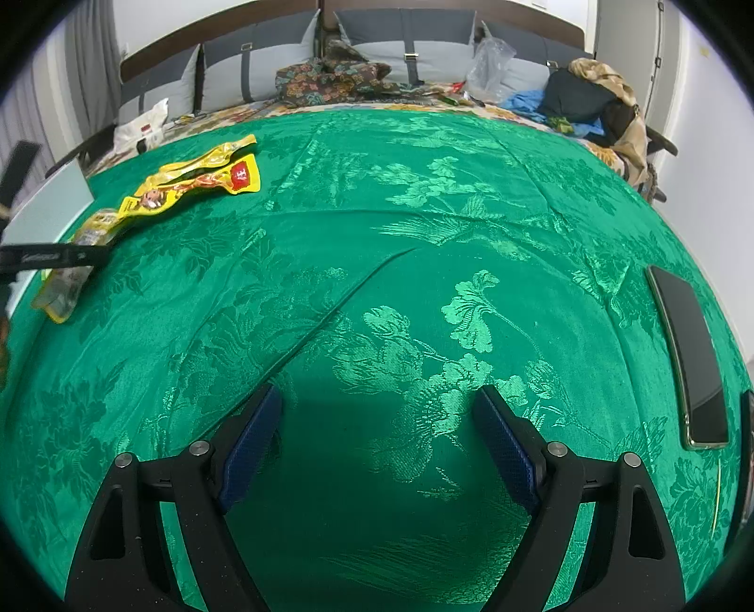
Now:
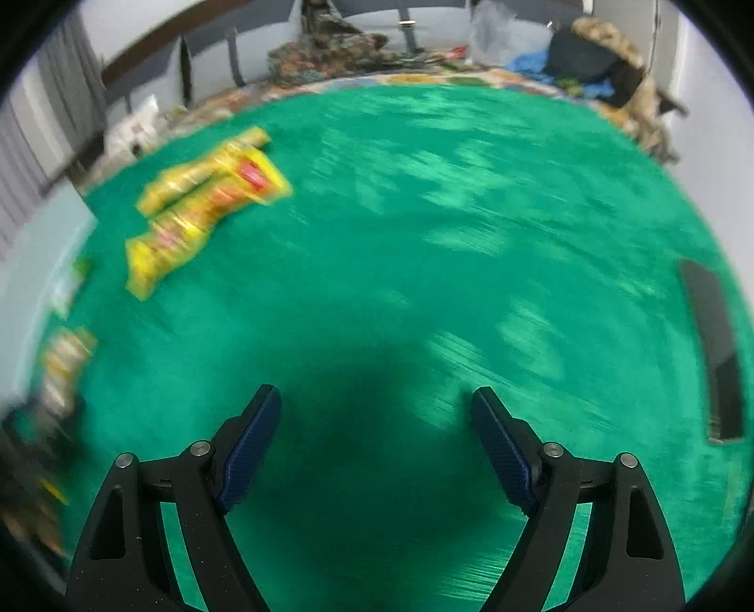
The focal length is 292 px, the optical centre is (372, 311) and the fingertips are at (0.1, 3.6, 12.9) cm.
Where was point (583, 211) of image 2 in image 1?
[548, 220]
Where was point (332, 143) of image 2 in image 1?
[315, 153]
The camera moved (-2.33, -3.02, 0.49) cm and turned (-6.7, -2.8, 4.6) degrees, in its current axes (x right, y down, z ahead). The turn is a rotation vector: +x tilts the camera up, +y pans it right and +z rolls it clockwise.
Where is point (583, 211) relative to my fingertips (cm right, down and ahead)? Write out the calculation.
In image 1: (548, 220)
Lens distortion: too large to triangulate
Depth ≈ 18.0 cm
Right of the camera ≈ 17.1 cm
Down from the camera ≈ -8.2 cm
From the fingertips = (right, down, depth) - fingertips = (17.1, -8.2, 18.0) - (0.1, 3.6, 12.9) = (17.0, -11.8, 5.1) cm
Between the fingers? no
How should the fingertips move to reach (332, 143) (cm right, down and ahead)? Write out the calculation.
In image 1: (315, 153)
Lens distortion: large, but it has little effect on this depth
Corrected for the turn = (315, 153) rotated by (6.7, 2.8, -4.6) degrees = (311, 113)
Parallax in y = 113 - 143 = -30 px
Pixels from centre = 113 - 311 = -198 px
Depth = (focal length × move down - pixels from centre × move ahead) / parallax = (292 × (-3.02) - (-198) × 0.49) / (-30) = (-881.84 - (-97.02)) / (-30) = -784.82 / (-30) = 26.2 cm
Right of the camera ≈ -4.1 cm
Down from the camera ≈ -17.3 cm
From the fingertips = (right, down, depth) - fingertips = (-4.1, -17.3, 26.2) - (0.1, 3.6, 12.9) = (-4.2, -20.9, 13.3) cm
Between the fingers? no
